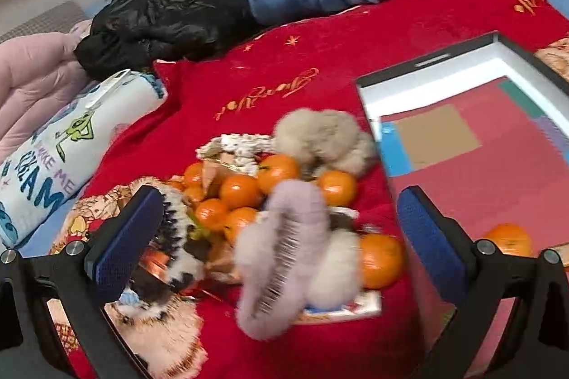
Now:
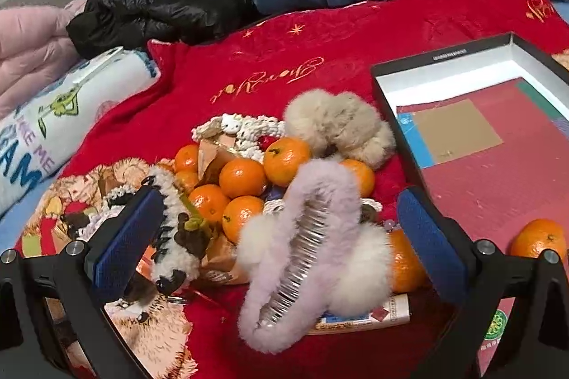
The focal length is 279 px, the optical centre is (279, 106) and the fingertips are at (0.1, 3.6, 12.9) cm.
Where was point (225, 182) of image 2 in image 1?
[225, 196]
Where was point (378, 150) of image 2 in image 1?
[359, 161]
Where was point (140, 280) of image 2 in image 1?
[157, 283]
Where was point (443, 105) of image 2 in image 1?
[425, 111]
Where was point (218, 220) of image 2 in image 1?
[221, 230]
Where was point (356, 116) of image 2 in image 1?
[337, 131]
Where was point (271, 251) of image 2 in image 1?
[259, 254]
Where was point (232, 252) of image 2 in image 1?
[231, 255]
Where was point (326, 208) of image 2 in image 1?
[298, 219]
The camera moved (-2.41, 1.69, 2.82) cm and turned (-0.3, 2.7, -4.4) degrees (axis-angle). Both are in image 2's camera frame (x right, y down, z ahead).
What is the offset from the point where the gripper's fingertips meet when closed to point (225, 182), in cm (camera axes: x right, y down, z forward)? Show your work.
Match in image 1: (225, 196)
Lens distortion: too large to triangulate
Estimated depth ≈ 21.3 cm
Right of the camera ≈ -4.2 cm
Down from the camera ≈ 6.0 cm
Offset = (right, down, depth) − fingertips = (-4.2, 6.0, 21.3) − (0.1, 3.6, 12.9) = (-4.3, 2.4, 8.4) cm
If I closed now, would that point be between the fingertips? no
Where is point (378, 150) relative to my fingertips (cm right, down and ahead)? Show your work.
Match in image 1: (359, 161)
Lens distortion: too large to triangulate
Estimated depth ≈ 21.1 cm
Right of the camera ≈ 7.9 cm
Down from the camera ≈ 3.5 cm
Offset = (right, down, depth) − fingertips = (7.9, 3.5, 21.1) − (0.1, 3.6, 12.9) = (7.8, -0.1, 8.2) cm
If I closed now, would that point be between the fingertips? no
